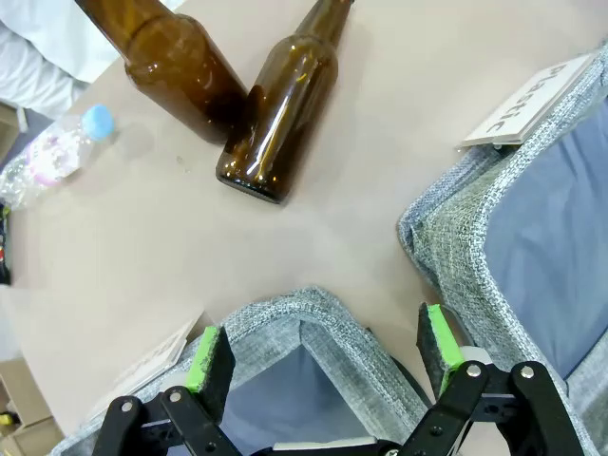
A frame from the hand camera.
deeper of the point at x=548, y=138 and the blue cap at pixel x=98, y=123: blue cap at pixel x=98, y=123
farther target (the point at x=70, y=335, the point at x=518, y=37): point at x=70, y=335
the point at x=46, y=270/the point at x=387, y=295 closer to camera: point at x=387, y=295
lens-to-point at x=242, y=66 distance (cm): 28.1
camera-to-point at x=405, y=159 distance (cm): 25.0
